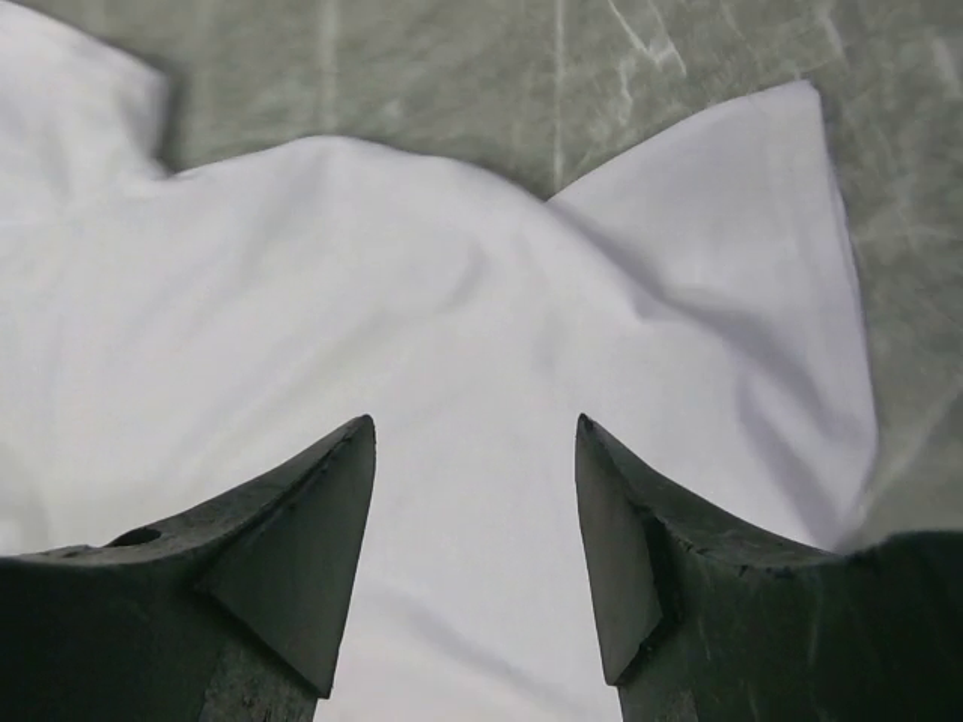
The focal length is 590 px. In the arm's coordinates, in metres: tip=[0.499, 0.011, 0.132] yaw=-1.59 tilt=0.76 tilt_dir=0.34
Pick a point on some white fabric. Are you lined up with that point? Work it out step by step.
White fabric: at (199, 319)
Where the gripper would land if it went straight down: (564, 359)
Gap right in the picture ≈ -0.191 m
Gap up in the picture ≈ 0.010 m
Picture right, in the arm's axes = (cos(yaw), sin(yaw)) = (cos(-1.59), sin(-1.59)) = (-0.019, -1.000)
Picture up, in the arm's axes = (-sin(yaw), cos(yaw)) = (1.000, -0.019)
Move = gap right × picture right + gap up × picture up = -0.191 × (-0.019, -1.000) + 0.010 × (1.000, -0.019) = (0.014, 0.191) m
New position = tip + move = (0.499, 0.011) + (0.014, 0.191) = (0.513, 0.202) m
Length of the move = √(0.014² + 0.191²) = 0.192 m
Lined up (within 0.02 m)? 0.192 ≥ 0.02, so no
